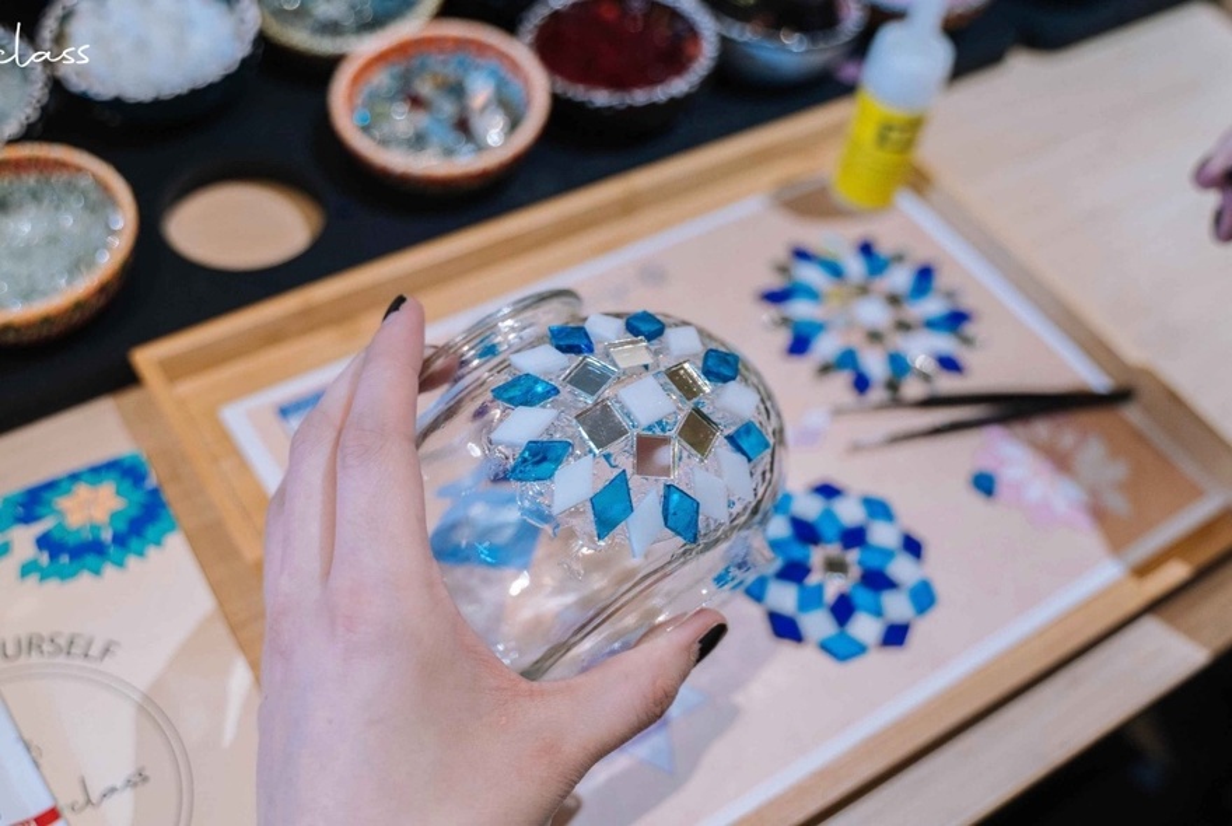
Q: Estimate the distance that separates the tweezers at (996, 415) and the ceramic bowl at (436, 62).
A: 28.7 cm
Q: Find the distance between the tweezers and the camera.
A: 68.4 cm
Q: Please determine how far apart the spot at (872, 665) and the spot at (703, 269) are.
A: 19.7 cm
Q: What's the camera's distance to the ceramic bowl at (436, 62)?
A: 74.7 cm
Q: How far away does the spot at (872, 665) sit from the point where this was shot?
A: 61.2 cm
Q: Find the depth of the spot at (1004, 381).
A: 70.3 cm
Q: Tell me how far it is between the spot at (522, 602) and the spot at (1004, 381).
A: 25.2 cm
Q: What's the camera depth reading for the spot at (522, 602)?
A: 55.7 cm
